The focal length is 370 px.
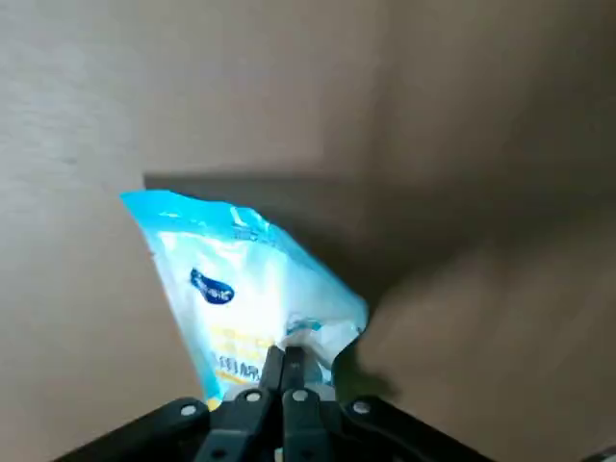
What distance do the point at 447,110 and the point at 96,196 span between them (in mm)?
128

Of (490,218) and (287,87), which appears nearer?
(287,87)

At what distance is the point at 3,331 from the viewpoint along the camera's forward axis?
0.638 feet

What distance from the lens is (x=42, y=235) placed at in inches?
6.00

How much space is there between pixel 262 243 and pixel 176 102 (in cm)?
5.5

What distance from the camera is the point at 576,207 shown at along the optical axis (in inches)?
5.42

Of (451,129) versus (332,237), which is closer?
(451,129)

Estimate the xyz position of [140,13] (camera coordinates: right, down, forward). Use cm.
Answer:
(-4.6, -6.0, 10.1)

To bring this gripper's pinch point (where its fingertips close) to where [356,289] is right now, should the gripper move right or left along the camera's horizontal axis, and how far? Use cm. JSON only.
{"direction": "right", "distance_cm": 3.0}

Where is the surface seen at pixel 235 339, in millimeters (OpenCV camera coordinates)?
(-32, 46, 159)

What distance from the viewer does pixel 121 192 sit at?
13.8 centimetres

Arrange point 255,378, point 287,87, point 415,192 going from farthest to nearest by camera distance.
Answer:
point 255,378 > point 415,192 > point 287,87

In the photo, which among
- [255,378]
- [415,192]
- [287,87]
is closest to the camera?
[287,87]

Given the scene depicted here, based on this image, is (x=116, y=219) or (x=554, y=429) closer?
(x=116, y=219)

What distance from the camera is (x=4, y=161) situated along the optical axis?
0.131m

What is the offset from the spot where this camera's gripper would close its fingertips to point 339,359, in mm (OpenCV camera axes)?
(25, 14, 47)

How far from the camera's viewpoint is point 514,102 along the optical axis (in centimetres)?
11.4

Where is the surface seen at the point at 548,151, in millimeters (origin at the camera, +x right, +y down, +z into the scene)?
(80, -27, 124)

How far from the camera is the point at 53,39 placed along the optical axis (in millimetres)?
106

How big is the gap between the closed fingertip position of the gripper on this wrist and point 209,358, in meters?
0.039

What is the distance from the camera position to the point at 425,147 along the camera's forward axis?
124 mm

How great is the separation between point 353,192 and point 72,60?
9.7 cm

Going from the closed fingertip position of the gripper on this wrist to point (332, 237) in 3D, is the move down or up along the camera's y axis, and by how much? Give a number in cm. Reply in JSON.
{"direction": "up", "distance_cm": 5.3}

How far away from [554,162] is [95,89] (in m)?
0.152

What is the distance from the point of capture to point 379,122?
0.119 metres

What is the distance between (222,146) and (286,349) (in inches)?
3.12

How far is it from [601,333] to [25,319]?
0.948 ft
